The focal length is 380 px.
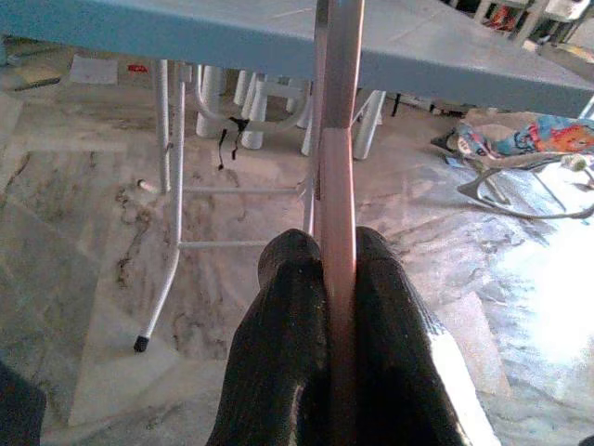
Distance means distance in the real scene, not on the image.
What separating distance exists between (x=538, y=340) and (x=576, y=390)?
14.5cm

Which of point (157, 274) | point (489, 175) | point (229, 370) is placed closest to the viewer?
point (229, 370)

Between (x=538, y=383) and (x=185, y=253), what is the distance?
3.297ft

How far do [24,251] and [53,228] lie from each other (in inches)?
3.68

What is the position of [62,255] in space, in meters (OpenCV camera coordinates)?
(-0.604, 0.095, 0.965)

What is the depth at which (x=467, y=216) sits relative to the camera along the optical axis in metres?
1.487

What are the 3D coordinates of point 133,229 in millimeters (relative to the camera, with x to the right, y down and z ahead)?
(-470, 31, 1076)

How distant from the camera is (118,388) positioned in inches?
30.48

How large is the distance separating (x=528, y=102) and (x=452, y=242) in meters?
0.941

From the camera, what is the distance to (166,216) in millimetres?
1141

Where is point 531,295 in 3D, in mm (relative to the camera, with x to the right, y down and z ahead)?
(765, 252, 1235)

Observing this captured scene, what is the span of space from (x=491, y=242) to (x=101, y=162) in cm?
140.9

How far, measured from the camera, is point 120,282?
37.10 inches

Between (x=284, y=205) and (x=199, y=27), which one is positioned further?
(x=284, y=205)

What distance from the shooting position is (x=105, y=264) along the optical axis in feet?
3.185

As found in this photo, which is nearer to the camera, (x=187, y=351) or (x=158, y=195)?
(x=187, y=351)

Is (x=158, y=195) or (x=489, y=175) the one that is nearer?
(x=158, y=195)

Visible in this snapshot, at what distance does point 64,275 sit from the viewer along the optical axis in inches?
36.41

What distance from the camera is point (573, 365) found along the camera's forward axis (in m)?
1.057

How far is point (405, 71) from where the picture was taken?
15.61 inches

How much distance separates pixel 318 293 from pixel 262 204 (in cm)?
121.4

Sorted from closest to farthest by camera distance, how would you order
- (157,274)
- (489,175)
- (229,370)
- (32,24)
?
(229,370) → (32,24) → (157,274) → (489,175)

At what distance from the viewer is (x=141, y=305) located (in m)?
0.912
